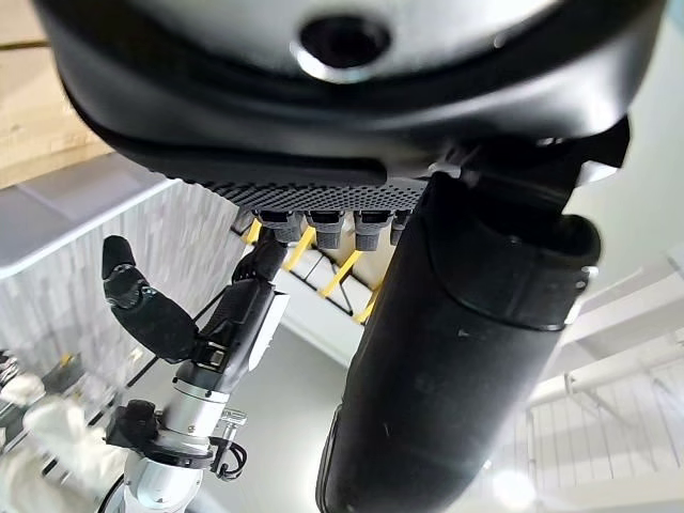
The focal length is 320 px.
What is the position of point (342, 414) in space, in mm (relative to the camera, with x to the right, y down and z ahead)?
(-4, 39, 88)

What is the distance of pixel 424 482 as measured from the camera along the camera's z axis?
0.080 m

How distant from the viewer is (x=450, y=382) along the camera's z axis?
0.220ft

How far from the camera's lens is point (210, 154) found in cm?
5.9

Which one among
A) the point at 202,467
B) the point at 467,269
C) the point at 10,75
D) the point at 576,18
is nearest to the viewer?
the point at 576,18

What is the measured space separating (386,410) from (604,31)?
7.3 centimetres

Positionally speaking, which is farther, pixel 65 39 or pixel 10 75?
pixel 10 75

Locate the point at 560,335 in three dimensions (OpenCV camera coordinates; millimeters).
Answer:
(41, 13, 65)

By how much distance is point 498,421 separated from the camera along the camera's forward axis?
7.1 cm

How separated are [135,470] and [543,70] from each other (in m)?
0.368

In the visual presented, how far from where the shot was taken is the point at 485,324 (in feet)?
0.200

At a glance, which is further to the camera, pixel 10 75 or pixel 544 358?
pixel 10 75

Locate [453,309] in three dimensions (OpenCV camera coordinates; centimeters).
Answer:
(1.8, 0.7, 6.1)

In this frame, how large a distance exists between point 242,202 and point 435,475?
95 mm

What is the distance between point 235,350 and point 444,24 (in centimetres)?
31.0

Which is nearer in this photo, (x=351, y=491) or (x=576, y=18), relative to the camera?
(x=576, y=18)

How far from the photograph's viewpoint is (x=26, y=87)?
0.361 m

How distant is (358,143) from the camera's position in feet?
0.174

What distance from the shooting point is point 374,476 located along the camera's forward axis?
0.083 metres

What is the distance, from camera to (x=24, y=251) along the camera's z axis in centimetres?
40.5

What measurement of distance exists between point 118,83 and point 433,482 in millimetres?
100

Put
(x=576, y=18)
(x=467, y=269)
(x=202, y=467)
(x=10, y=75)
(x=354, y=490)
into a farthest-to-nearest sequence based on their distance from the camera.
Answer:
(x=10, y=75) → (x=202, y=467) → (x=354, y=490) → (x=467, y=269) → (x=576, y=18)

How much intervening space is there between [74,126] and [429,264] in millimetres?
598
